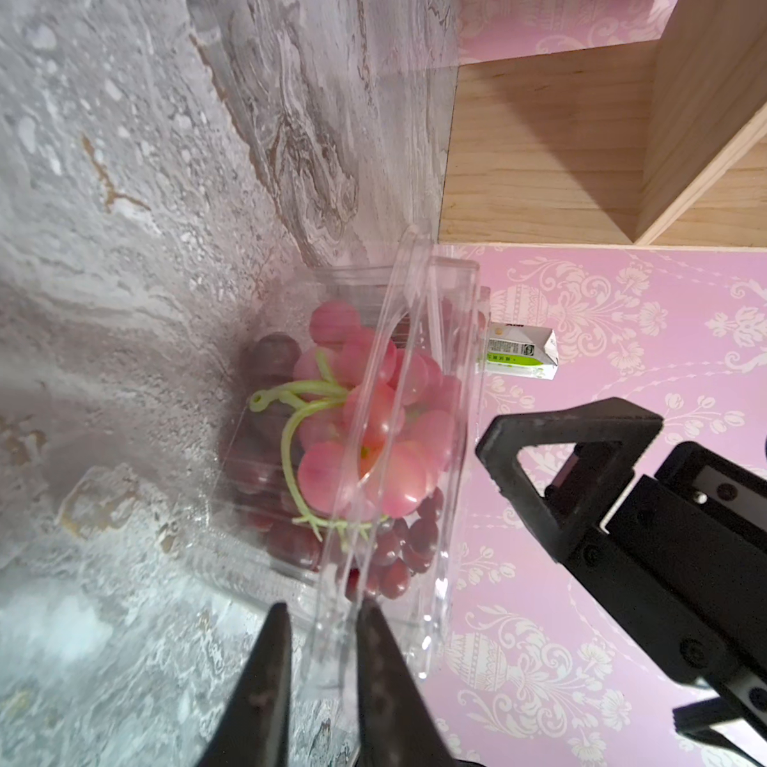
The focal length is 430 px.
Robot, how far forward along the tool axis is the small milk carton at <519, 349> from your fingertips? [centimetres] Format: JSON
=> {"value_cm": 37.0}
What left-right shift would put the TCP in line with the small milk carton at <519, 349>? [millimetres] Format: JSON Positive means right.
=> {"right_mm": 212}
